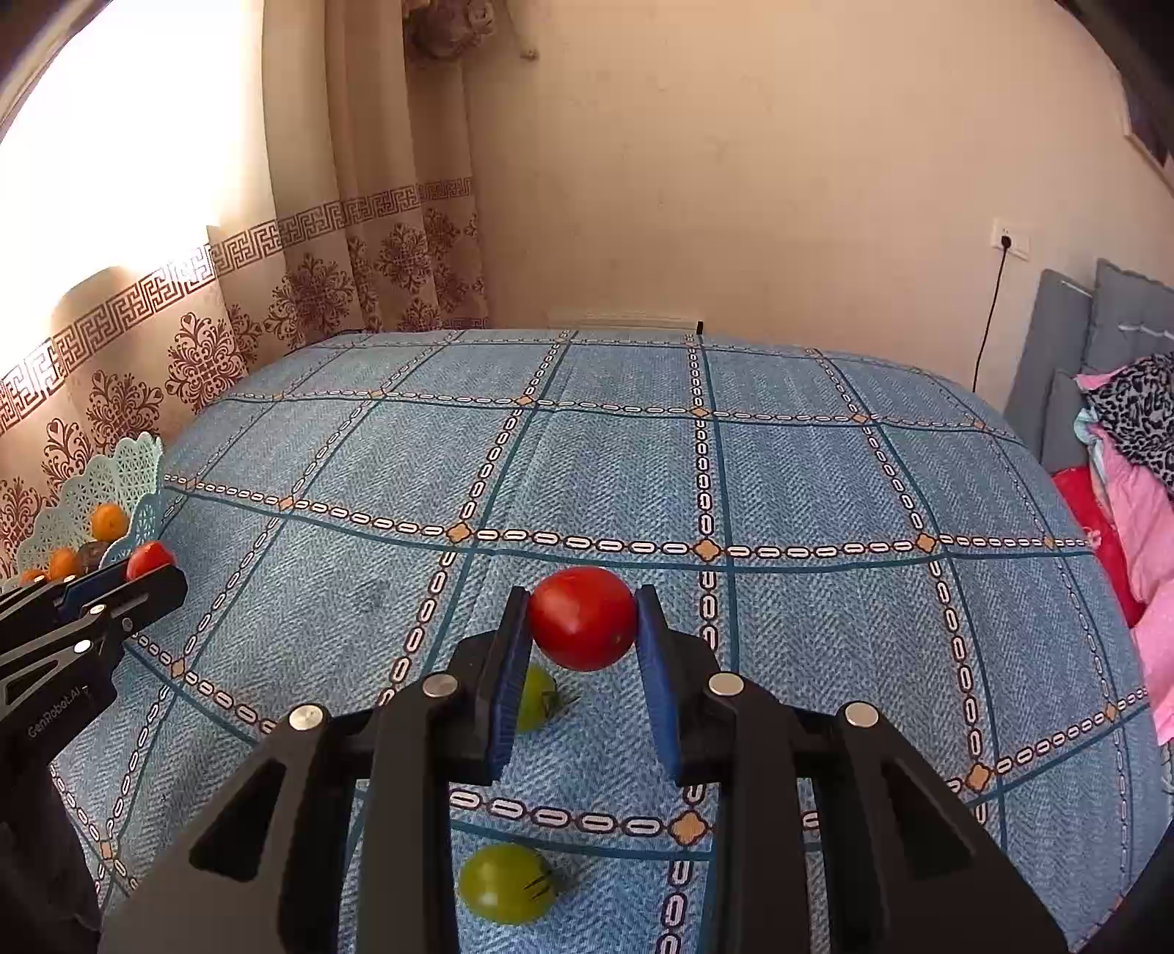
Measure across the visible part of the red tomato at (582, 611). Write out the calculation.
Real size ≈ 2.7 cm
Edge pixels: (582, 566), (582, 671)
Apparent size = 671 − 566 = 105 px
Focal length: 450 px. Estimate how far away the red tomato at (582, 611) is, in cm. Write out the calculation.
Depth = focal length × real size / apparent size = 450 × 2.7 / 105 = 11.6 cm
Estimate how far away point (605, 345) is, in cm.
41.4
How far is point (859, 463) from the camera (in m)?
0.254
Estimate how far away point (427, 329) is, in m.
0.845
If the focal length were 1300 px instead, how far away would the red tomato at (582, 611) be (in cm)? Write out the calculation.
Depth = focal length × real size / apparent size = 1300 × 2.7 / 105 = 33.4 cm
